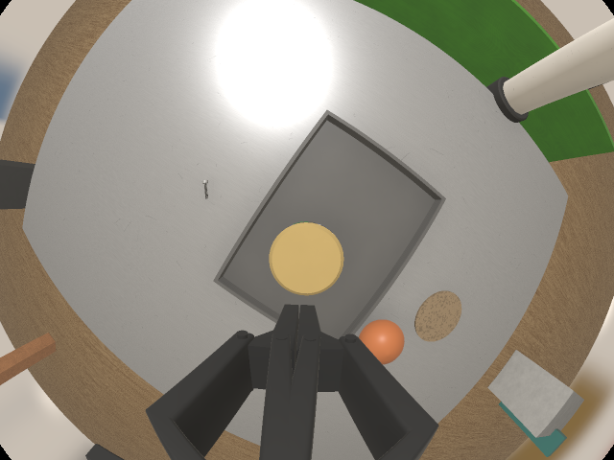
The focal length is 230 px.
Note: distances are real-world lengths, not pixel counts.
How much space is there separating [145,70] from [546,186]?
79.0 centimetres

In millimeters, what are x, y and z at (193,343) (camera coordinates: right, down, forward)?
(-179, 179, 307)

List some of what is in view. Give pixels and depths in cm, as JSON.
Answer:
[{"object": "can", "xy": [306, 258], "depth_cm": 25.7}, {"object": "tray", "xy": [349, 205], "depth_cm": 28.7}, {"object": "ball", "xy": [383, 339], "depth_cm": 24.7}, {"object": "bolt", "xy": [205, 188], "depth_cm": 28.4}, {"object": "coaster", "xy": [437, 315], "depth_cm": 29.8}]

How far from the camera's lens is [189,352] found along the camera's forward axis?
30.8 cm

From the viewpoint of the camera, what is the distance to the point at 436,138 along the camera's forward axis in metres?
0.282

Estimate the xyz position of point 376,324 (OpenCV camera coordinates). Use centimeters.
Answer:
(8.7, 11.9, 26.8)

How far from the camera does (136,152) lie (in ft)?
0.933

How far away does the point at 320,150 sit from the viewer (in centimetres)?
28.2

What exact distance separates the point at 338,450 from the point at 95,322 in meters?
0.565

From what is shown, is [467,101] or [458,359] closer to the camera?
[467,101]

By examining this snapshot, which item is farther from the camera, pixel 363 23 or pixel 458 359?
pixel 458 359

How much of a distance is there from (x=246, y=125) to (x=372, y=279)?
265 millimetres

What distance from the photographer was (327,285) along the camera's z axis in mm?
259

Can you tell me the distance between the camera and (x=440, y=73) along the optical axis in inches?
10.74

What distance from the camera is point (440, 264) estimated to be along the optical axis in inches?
11.64

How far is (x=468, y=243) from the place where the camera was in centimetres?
29.3

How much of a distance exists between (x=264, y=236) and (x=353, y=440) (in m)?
0.438
